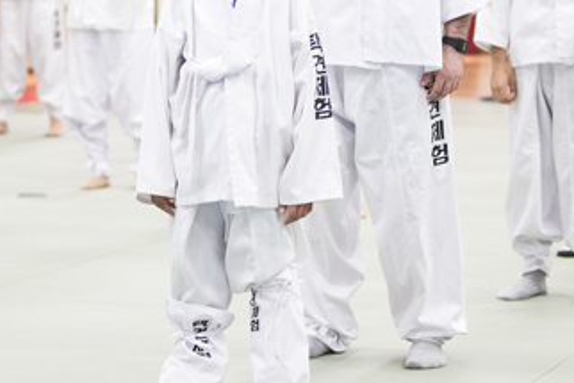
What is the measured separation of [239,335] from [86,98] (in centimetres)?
353

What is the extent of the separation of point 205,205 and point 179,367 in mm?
396

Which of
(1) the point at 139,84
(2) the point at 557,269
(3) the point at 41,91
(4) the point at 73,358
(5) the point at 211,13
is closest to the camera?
(5) the point at 211,13

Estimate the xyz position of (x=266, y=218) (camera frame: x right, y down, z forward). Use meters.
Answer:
(-0.05, 0.06, 3.27)

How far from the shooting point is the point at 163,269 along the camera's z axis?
5.26 meters

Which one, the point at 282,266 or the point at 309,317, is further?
the point at 309,317

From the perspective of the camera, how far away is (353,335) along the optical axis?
13.2 ft

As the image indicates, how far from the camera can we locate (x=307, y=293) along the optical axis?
3961 mm

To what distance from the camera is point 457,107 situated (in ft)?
39.7

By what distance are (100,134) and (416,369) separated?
3.99m

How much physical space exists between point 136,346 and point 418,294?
85 cm

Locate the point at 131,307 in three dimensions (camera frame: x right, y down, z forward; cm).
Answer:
(-52, 38, 460)

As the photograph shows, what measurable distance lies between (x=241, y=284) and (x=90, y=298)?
1.58 meters

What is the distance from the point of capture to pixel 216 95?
10.6 ft

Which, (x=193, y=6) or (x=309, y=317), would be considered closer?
(x=193, y=6)

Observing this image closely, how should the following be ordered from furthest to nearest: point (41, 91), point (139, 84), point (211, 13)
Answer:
1. point (41, 91)
2. point (139, 84)
3. point (211, 13)

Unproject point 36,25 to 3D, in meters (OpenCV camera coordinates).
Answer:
(-1.80, -1.19, 9.81)

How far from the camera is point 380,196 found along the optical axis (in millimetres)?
3773

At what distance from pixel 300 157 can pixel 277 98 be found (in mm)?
148

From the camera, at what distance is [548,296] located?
4.86 metres

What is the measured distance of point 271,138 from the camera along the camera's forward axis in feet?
10.7

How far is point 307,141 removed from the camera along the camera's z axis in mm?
3255

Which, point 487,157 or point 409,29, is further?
point 487,157
